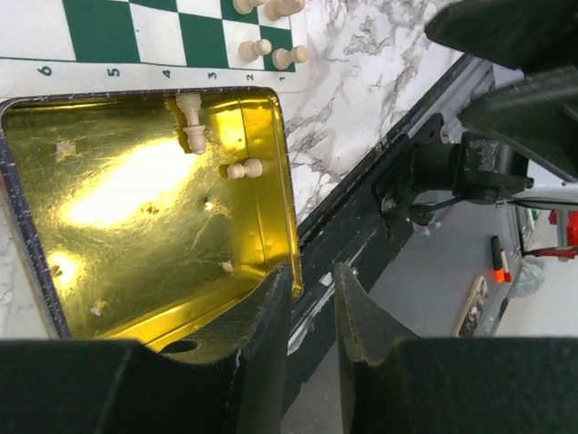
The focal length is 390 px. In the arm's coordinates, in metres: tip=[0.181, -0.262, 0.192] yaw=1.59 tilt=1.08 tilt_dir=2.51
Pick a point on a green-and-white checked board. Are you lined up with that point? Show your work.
Green-and-white checked board: at (28, 47)
Where the gripper would land if lowered straight down: (125, 233)
Error right in the picture ≈ -0.047 m
Error up in the picture ≈ 0.110 m
Picture right, in the arm's axes = (cos(yaw), sin(yaw)) = (cos(1.59), sin(1.59)) = (-0.019, 1.000)
Picture up, in the arm's axes = (-sin(yaw), cos(yaw)) = (-1.000, -0.019)
Move = error right × picture right + error up × picture up = -0.047 × (-0.019, 1.000) + 0.110 × (-1.000, -0.019) = (-0.109, -0.049) m
Target = tip + move = (0.181, -0.262) + (-0.109, -0.049) = (0.072, -0.311) m
Length of the move = √((-0.109)² + (-0.049)²) = 0.120 m
Lined up (within 0.02 m)? 0.120 ≥ 0.02, so no
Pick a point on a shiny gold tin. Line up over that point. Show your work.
Shiny gold tin: at (153, 239)
Where the gripper would land if lowered straight down: (125, 233)
Error right in the picture ≈ 0.020 m
Error up in the picture ≈ -0.005 m
Picture right, in the arm's axes = (cos(yaw), sin(yaw)) = (cos(1.59), sin(1.59)) = (-0.019, 1.000)
Picture up, in the arm's axes = (-sin(yaw), cos(yaw)) = (-1.000, -0.019)
Move = error right × picture right + error up × picture up = 0.020 × (-0.019, 1.000) + (-0.005) × (-1.000, -0.019) = (0.005, 0.020) m
Target = tip + move = (0.181, -0.262) + (0.005, 0.020) = (0.186, -0.242) m
Length of the move = √(0.005² + 0.020²) = 0.021 m
Already lined up (within 0.02 m)? 0.021 ≥ 0.02, so no
